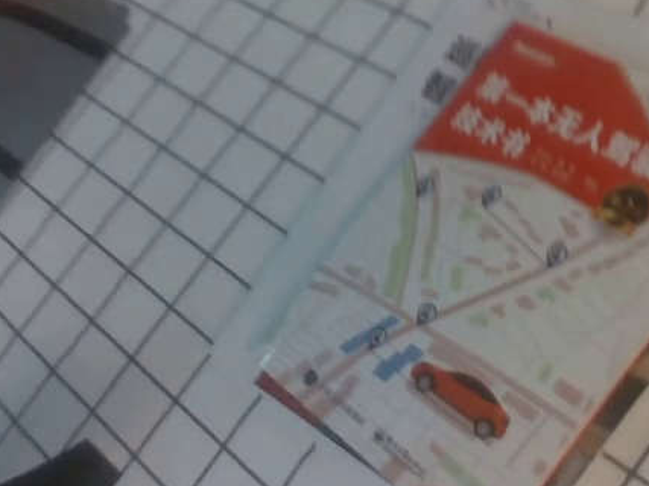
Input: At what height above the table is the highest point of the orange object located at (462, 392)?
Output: Measured up from the table, the highest point of the orange object located at (462, 392) is at 19mm.
